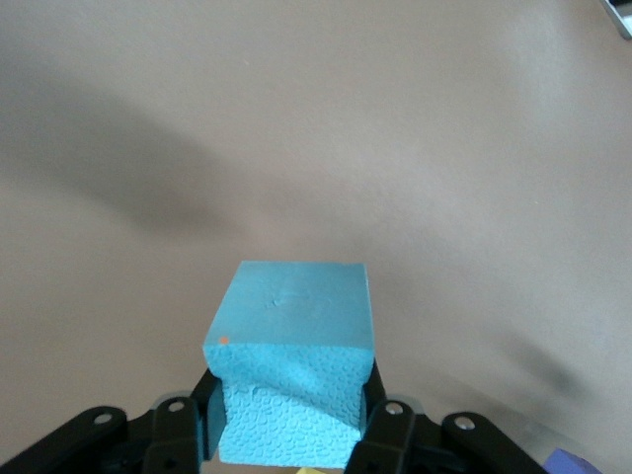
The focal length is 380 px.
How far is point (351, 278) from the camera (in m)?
0.160
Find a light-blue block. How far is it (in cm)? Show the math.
Position in the image: (288, 345)
Endpoints: (207, 362), (371, 366)
Span in the image = sqrt((371 - 207)^2 + (366 - 362)^2) = 164 px
True span: about 5.6 cm
Distance from the camera = focal length * true span / span in the image = 380 * 5.6 / 164 = 13.0 cm
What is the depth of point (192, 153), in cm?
29.6
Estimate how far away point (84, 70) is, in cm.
26.3
